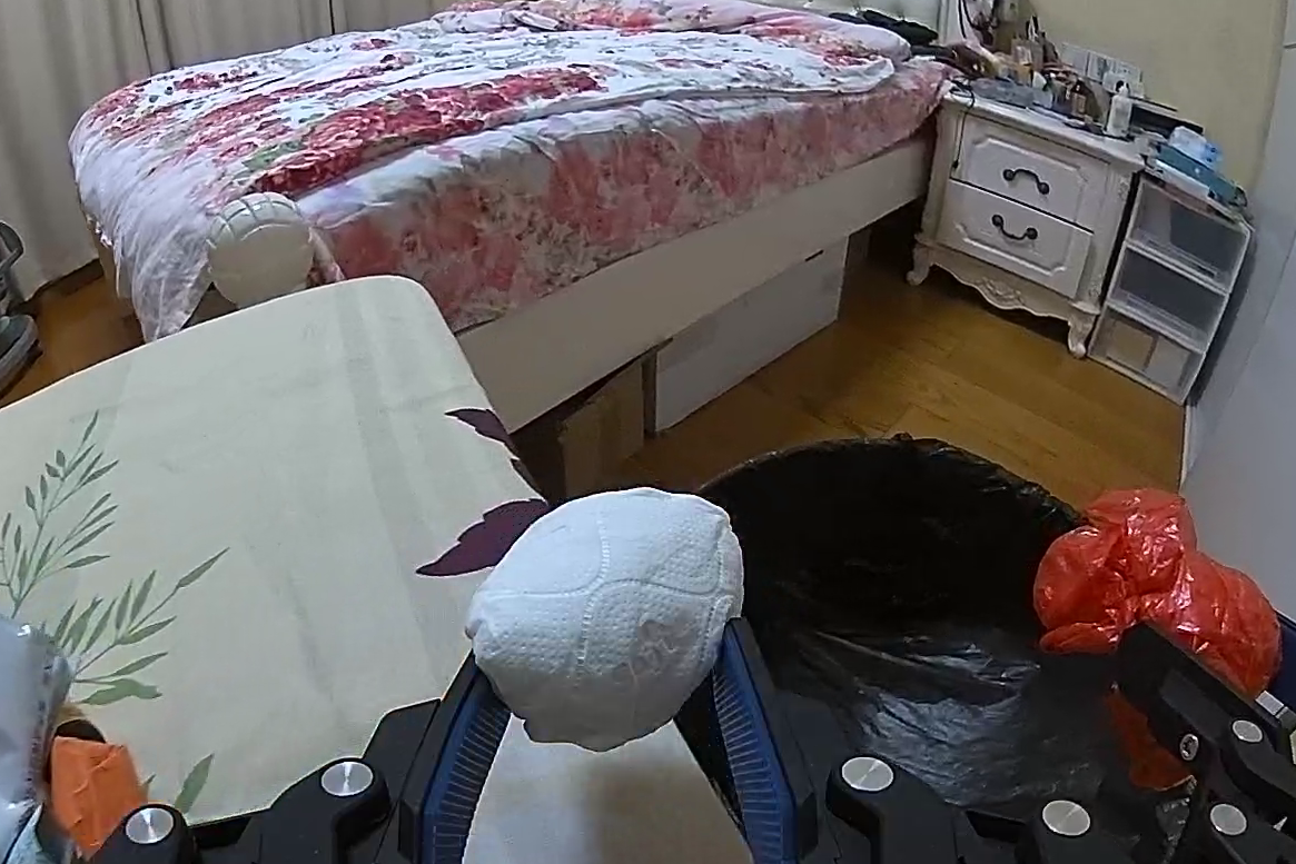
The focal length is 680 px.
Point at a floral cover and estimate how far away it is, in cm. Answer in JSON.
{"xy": [481, 150], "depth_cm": 63.8}
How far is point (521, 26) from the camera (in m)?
1.740
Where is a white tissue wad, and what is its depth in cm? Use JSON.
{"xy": [599, 623], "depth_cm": 10.0}
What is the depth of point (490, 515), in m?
0.218
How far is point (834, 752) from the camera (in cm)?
8.1
